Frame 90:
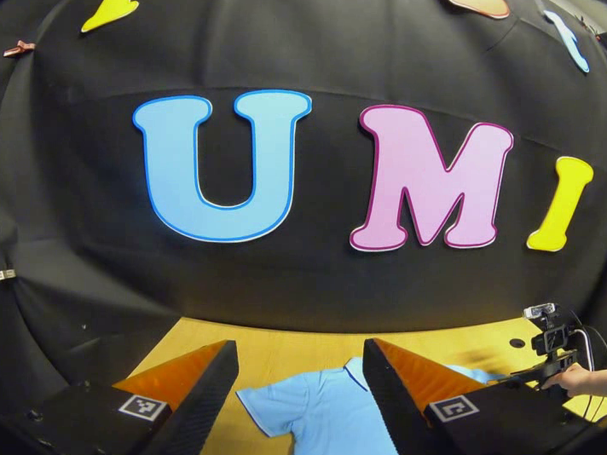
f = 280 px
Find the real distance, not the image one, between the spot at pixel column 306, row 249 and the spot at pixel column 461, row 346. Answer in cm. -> Roughly 55.5 centimeters.
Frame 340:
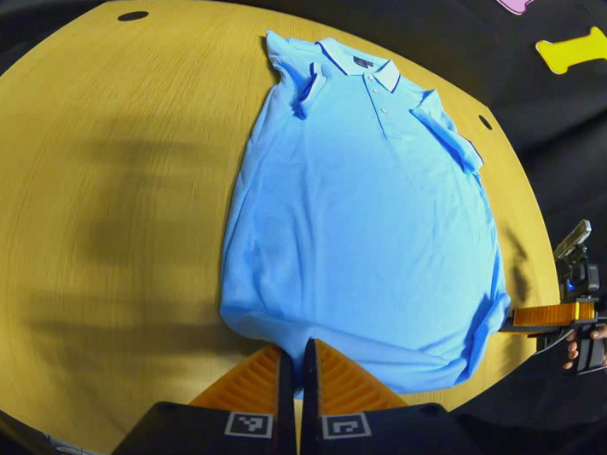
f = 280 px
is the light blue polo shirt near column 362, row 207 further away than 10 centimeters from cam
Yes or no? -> yes
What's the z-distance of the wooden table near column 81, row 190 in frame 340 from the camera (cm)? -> Its depth is about 16.1 centimeters.
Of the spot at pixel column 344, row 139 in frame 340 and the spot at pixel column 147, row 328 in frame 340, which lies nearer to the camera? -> the spot at pixel column 147, row 328 in frame 340
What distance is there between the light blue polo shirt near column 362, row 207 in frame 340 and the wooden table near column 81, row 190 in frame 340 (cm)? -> roughly 25.3 centimeters
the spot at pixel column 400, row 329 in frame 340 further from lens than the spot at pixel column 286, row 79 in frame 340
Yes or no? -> no
